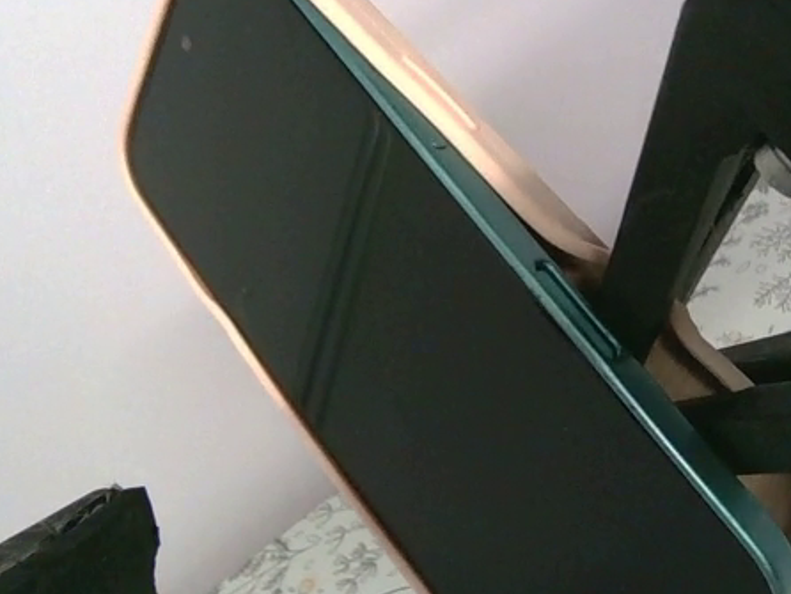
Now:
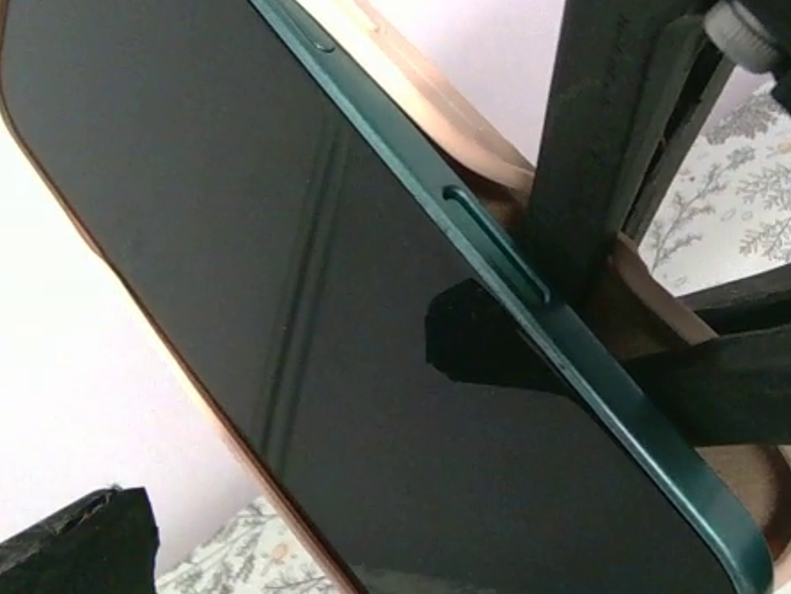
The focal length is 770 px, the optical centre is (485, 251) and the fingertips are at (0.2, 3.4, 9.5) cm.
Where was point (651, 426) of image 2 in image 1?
[699, 453]
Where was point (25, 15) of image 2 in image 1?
[159, 105]
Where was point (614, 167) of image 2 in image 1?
[678, 254]
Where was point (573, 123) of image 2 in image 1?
[647, 220]
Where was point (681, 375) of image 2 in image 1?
[725, 415]
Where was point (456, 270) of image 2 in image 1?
[542, 324]
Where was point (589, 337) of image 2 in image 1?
[649, 382]
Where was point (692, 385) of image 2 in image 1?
[734, 424]
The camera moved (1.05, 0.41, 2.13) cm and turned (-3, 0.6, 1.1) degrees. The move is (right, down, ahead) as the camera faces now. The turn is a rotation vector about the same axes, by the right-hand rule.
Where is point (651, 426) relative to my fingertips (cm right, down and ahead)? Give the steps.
In image 1: (699, 453)
Lens distortion: small
Without the rotation = (699, 453) rotated by (3, -0.6, -1.1) degrees = (691, 406)
Shift in x = 691 - 651 = 40 px
Pixels from centre = 691 - 485 = 206 px
Depth = (focal length * move right - pixels from centre * move ahead) / shift = (770 * 1.05 - 206 * 2.13) / 40 = (808.5 - 438.78) / 40 = 369.72 / 40 = 9.2 cm
Right of the camera = (x - centre x) * depth / focal length = (651 - 485) * 9.2 / 770 = 2.0 cm
Down from the camera = (y - centre y) * depth / focal length = (426 - 251) * 9.2 / 770 = 2.1 cm
Offset = (right, down, depth) - fingertips = (2.0, 2.1, 9.2) - (0.2, 3.4, 9.5) = (1.8, -1.3, -0.3) cm
Between the fingers? maybe
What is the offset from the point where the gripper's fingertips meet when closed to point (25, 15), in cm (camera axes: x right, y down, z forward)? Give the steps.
In image 1: (159, 105)
Lens distortion: small
Without the rotation = (159, 105) rotated by (3, -0.6, -1.1) degrees = (143, 69)
Shift in x = 143 - 25 = 118 px
Pixels from centre = 143 - 485 = -342 px
Depth = (focal length * move right - pixels from centre * move ahead) / shift = (770 * 1.05 - (-342) * 2.13) / 118 = (808.5 - (-728.46)) / 118 = 1536.96 / 118 = 13.0 cm
Right of the camera = (x - centre x) * depth / focal length = (25 - 485) * 13.0 / 770 = -7.8 cm
Down from the camera = (y - centre y) * depth / focal length = (15 - 251) * 13.0 / 770 = -4.0 cm
Offset = (right, down, depth) - fingertips = (-7.8, -4.0, 13.0) - (0.2, 3.4, 9.5) = (-8.0, -7.4, 3.5) cm
Between the fingers? no
